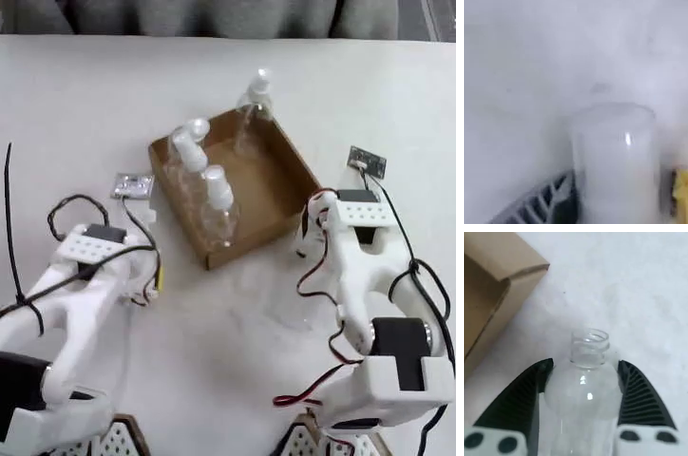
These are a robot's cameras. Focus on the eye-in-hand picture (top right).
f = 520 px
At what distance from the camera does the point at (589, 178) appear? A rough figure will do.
Approximately 0.11 meters
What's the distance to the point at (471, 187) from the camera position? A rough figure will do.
Approximately 0.12 meters
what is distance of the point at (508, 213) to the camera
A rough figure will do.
Approximately 0.11 meters
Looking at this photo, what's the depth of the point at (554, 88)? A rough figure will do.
Approximately 0.11 meters
